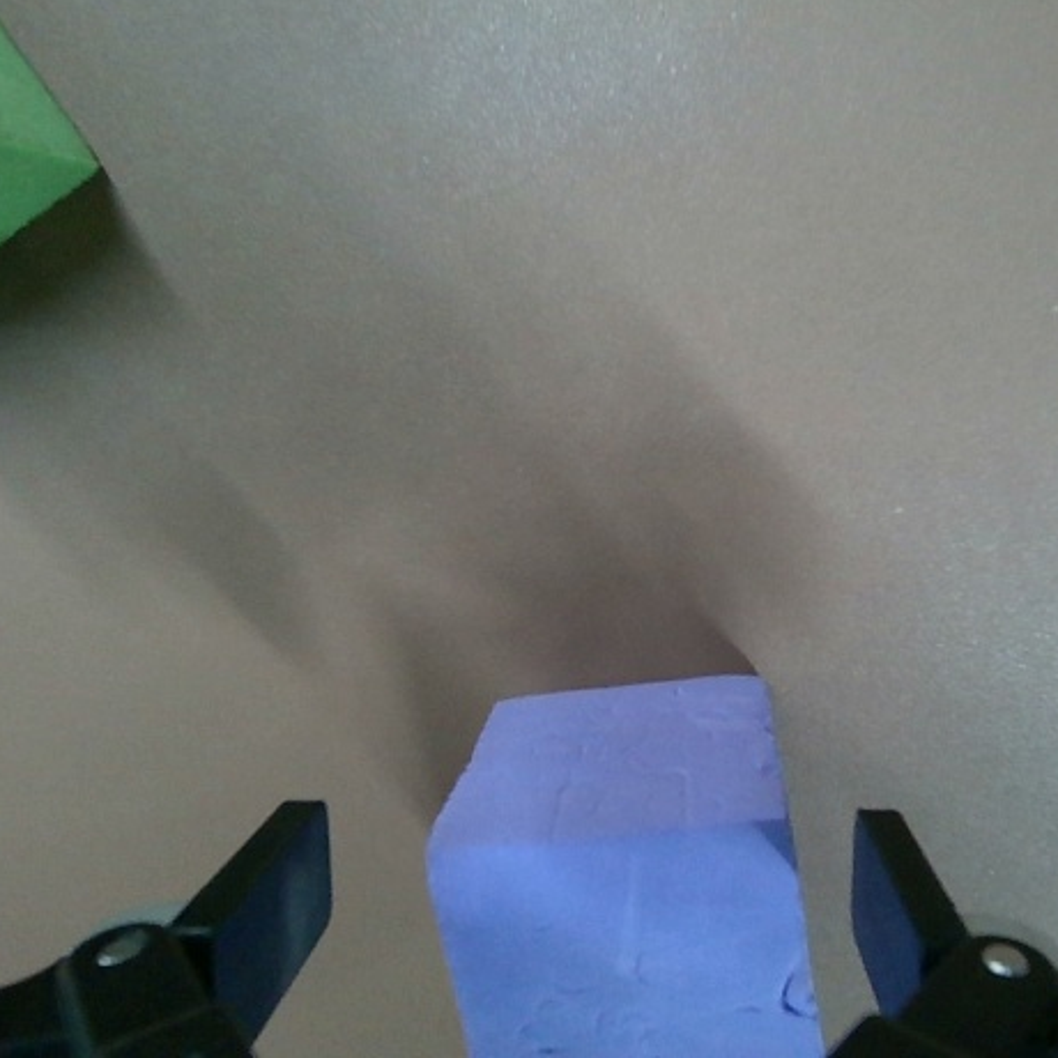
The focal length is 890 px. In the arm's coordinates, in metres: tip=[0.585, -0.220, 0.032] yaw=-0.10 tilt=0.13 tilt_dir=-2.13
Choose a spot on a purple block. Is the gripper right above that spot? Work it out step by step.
Purple block: pixel (622, 877)
Where the gripper would land: (592, 852)
Gap right in the image: about 0.007 m
Gap up in the image: about 0.011 m (measured parallel to the ground, though from here the point appears below the landing spot)
Image right, in the arm's axes = (cos(yaw), sin(yaw)) = (cos(-0.10), sin(-0.10)) = (0.995, -0.100)
Image up, in the arm's axes = (-sin(yaw), cos(yaw)) = (0.100, 0.995)
Move = gap right * image right + gap up * image up = 0.007 * (0.995, -0.100) + 0.011 * (0.100, 0.995) = (0.008, 0.010) m
Target = tip + move = (0.585, -0.220) + (0.008, 0.010) = (0.593, -0.210) m
Distance to move = sqrt(0.008^2 + 0.010^2) = 0.013 m
Lined up (within 0.02 m)? 0.013 < 0.02, so yes
